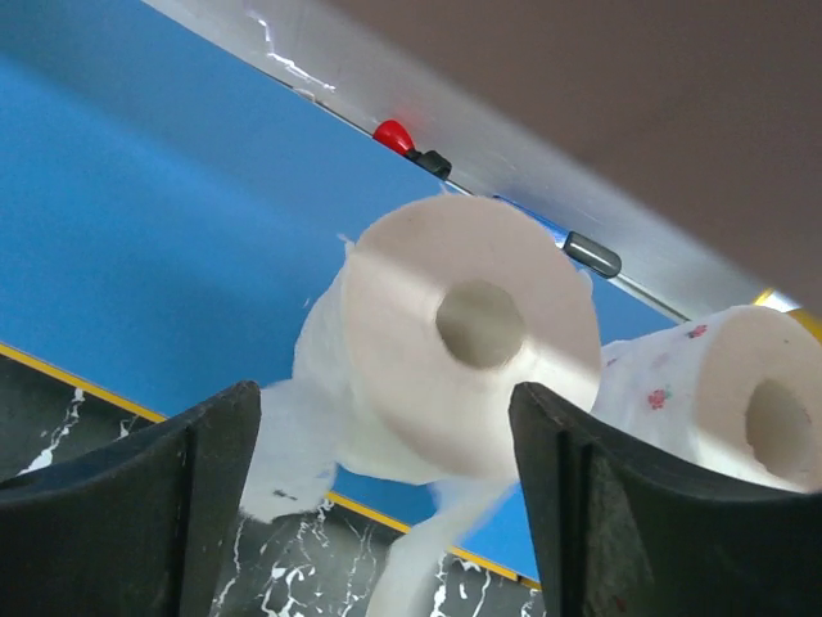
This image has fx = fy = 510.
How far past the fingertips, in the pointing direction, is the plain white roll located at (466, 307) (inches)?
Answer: 1.5
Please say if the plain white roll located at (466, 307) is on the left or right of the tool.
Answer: right
